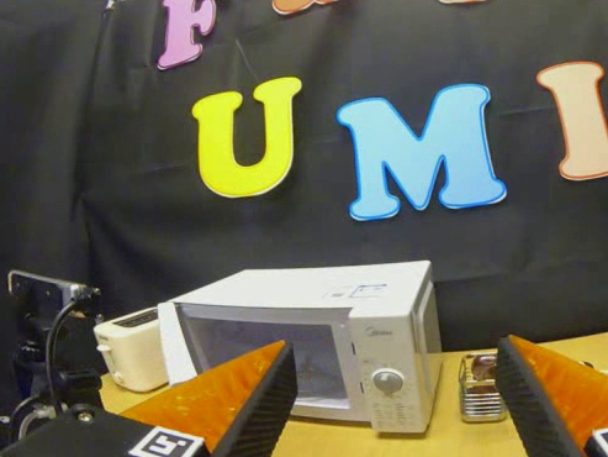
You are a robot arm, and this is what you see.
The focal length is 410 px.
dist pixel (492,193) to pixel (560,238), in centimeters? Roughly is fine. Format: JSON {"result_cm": 19}
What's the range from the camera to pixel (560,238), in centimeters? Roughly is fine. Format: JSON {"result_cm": 70}
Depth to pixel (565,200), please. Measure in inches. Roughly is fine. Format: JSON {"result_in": 27}
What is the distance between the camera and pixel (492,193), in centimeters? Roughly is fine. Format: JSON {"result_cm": 76}
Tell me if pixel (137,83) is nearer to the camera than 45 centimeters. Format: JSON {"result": false}
